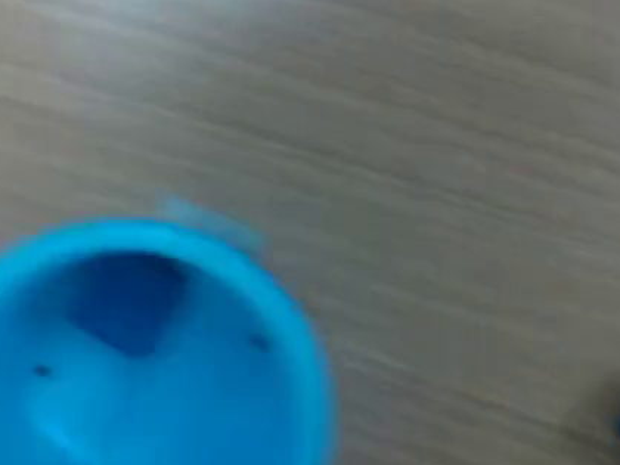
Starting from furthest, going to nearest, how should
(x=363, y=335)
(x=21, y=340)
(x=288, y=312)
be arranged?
(x=363, y=335)
(x=21, y=340)
(x=288, y=312)

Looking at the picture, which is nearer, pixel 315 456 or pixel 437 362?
pixel 315 456

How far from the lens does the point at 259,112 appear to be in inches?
10.89

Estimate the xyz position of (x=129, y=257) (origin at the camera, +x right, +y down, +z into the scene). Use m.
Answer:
(-0.052, 0.007, 0.258)

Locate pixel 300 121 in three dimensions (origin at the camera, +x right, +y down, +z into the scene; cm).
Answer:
(-0.3, -3.4, 27.8)

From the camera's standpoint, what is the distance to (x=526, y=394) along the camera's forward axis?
0.294 m

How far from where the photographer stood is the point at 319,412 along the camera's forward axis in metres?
0.219

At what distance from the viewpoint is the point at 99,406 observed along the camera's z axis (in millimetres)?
280

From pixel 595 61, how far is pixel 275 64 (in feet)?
0.316

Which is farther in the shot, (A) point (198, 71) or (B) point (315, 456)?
(A) point (198, 71)

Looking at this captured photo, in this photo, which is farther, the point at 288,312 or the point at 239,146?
the point at 239,146

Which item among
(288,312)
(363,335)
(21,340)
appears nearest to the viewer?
(288,312)

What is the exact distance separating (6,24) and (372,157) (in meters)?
0.118

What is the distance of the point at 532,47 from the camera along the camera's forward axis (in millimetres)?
279

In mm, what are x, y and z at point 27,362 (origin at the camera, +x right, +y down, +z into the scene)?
(-87, 40, 272)

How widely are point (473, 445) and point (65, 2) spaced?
7.40 inches

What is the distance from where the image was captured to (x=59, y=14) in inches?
10.59

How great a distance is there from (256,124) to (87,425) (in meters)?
0.108

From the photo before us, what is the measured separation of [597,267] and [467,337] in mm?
45

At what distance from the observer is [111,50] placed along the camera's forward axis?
0.271m

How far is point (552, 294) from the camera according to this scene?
0.290m

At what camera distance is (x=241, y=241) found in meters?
0.281

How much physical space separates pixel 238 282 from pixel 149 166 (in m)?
0.077
